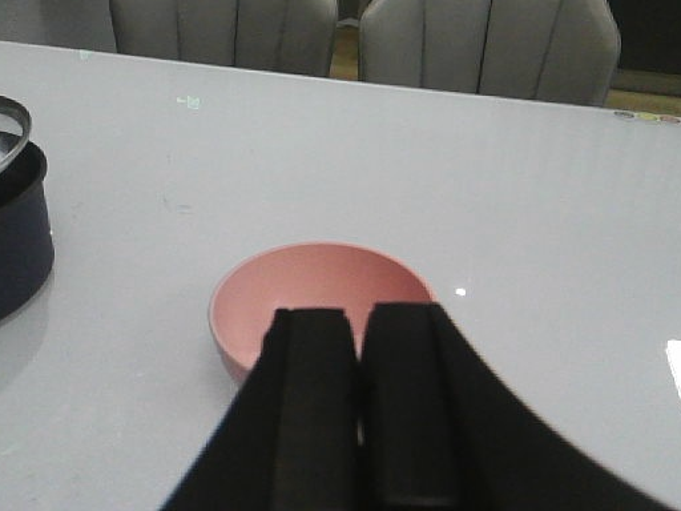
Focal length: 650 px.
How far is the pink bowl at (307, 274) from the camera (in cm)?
41.4
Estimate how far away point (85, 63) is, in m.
0.944
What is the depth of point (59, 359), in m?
0.421
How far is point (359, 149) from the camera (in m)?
0.732
